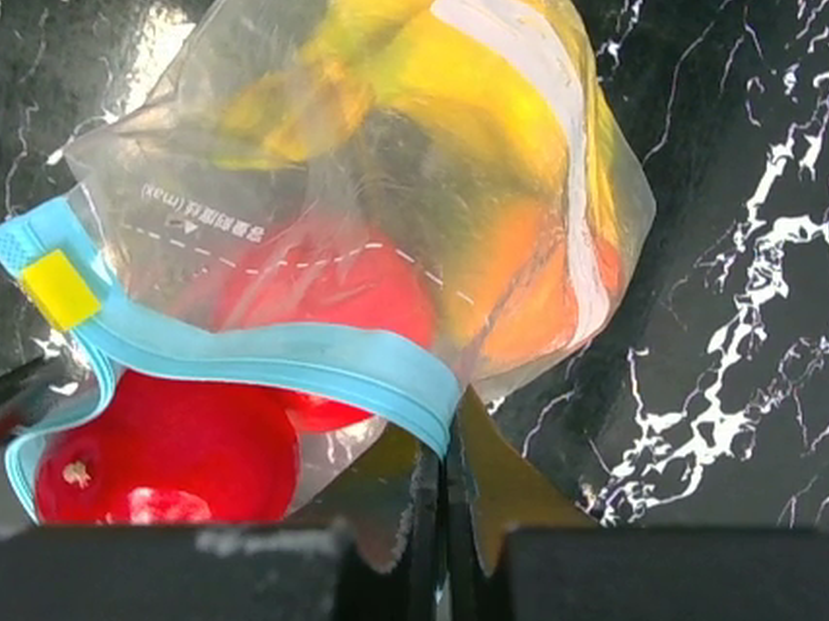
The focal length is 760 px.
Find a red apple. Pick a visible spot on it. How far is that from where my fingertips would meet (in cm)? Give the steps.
Where the fingertips would meet: at (441, 394), depth ≈ 14.9 cm
Red apple: at (177, 451), depth ≈ 20.9 cm
Ahead = object depth − fingertip depth = 20.9 − 14.9 = 6.0 cm
Right of the fingertips ≈ -7.3 cm
Down from the fingertips ≈ 2.4 cm
Straight-line distance = √(ahead² + right² + down²) = √(6.0² + (-7.3)² + 2.4²) = 9.7 cm
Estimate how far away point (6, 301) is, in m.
0.39
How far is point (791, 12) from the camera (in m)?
0.36
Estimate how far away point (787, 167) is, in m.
0.38
